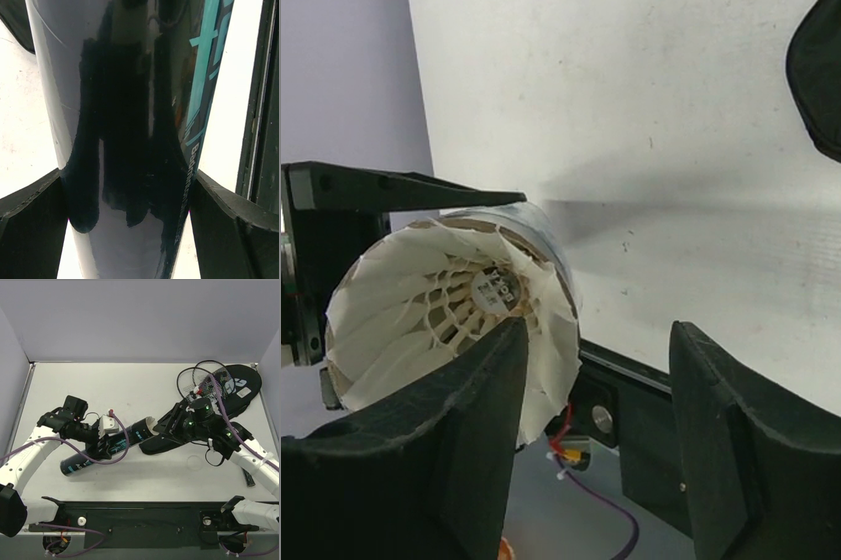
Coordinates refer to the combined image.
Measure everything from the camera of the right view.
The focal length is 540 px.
side-to-side offset of the white shuttlecock located at (439, 307) from fingertips
(in m) Count right as positive.
Answer:
-0.048
How far is the white shuttlecock located at (439, 307) from me, looking through this camera (m)?
Answer:
0.164
